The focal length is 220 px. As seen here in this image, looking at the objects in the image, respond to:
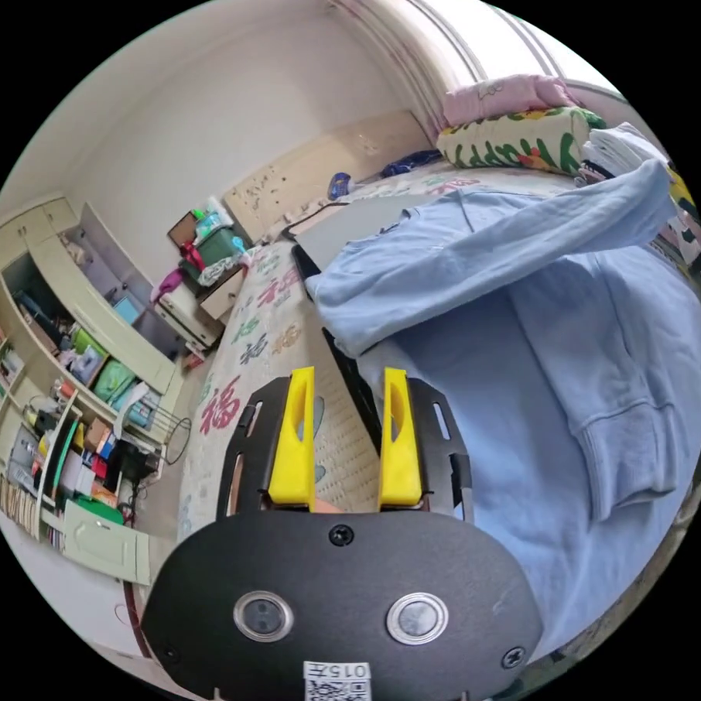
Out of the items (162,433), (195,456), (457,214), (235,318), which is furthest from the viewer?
(162,433)

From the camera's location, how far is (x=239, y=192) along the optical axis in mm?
1626

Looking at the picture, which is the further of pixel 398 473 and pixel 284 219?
pixel 284 219

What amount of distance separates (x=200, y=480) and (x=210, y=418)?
130mm

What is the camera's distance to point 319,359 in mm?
317

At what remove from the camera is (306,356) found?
1.105 feet

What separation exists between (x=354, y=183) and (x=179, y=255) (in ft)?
6.262

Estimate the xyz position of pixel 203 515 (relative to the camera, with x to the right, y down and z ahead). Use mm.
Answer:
(-209, 228, 205)

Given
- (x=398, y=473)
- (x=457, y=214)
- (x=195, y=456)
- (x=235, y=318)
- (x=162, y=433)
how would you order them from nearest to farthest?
(x=398, y=473) < (x=195, y=456) < (x=457, y=214) < (x=235, y=318) < (x=162, y=433)

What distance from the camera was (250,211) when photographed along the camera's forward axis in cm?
173.3

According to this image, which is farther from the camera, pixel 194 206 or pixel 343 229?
pixel 194 206

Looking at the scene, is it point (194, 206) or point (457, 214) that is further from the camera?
point (194, 206)

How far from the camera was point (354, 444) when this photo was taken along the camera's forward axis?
20.5 centimetres

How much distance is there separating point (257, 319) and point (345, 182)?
188.8cm

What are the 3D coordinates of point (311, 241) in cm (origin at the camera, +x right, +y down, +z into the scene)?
(-16.9, -47.9, 87.6)

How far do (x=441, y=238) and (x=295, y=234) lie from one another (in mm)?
1234

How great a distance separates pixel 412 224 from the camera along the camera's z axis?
0.482 meters

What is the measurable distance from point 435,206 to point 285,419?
686 mm

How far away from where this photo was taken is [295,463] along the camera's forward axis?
0.067 meters

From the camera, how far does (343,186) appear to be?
67.53 inches

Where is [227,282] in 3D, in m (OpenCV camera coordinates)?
(-0.981, -0.560, 1.530)

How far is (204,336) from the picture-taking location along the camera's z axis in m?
1.943

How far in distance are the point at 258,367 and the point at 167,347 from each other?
287.9 cm
